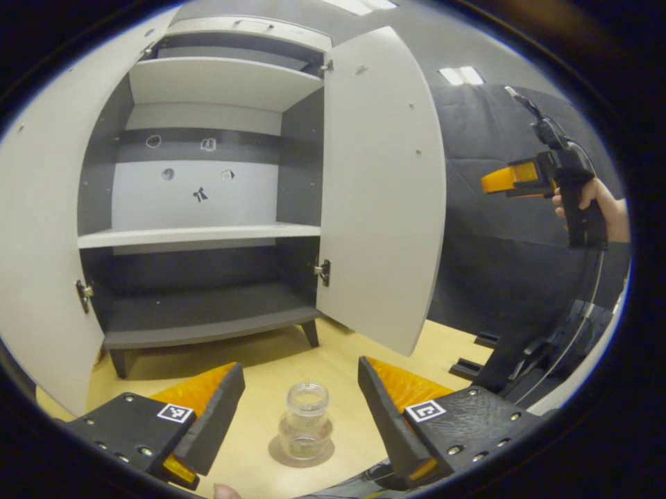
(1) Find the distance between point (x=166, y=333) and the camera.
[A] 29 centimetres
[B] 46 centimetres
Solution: [A]
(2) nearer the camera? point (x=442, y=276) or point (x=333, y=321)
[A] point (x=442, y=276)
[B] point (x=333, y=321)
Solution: [B]
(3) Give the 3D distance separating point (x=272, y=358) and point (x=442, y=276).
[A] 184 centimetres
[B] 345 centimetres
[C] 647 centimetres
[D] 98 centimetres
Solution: [D]
